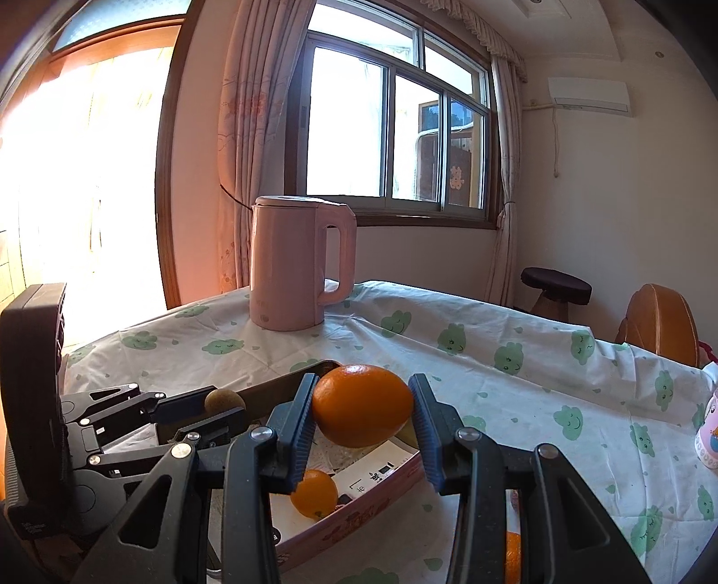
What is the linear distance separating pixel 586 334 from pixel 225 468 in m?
0.46

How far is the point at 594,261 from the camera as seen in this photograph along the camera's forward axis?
1654 millimetres

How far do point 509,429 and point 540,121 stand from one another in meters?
2.73

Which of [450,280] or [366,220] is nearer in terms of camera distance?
[366,220]

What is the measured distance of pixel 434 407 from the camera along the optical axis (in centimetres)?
8.6

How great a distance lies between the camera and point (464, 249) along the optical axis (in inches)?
75.26

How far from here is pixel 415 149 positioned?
60.16 inches

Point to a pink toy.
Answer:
(709, 440)

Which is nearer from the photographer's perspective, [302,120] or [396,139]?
[302,120]

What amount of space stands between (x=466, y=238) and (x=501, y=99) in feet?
4.25

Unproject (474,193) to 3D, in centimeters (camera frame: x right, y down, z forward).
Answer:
(93.2, -96.2, 201.0)

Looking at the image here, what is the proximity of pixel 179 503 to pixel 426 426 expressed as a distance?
0.243 ft

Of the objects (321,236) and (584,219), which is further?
(584,219)

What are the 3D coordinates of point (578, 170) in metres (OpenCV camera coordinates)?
(1.829, -1.177, 1.559)

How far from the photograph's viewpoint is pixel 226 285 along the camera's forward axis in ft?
3.17

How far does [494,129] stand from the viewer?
176.2 cm

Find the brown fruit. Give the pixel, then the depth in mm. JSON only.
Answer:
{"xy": [225, 401], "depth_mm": 158}

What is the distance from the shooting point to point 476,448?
6.4cm

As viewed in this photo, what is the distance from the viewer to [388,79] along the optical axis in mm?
1178
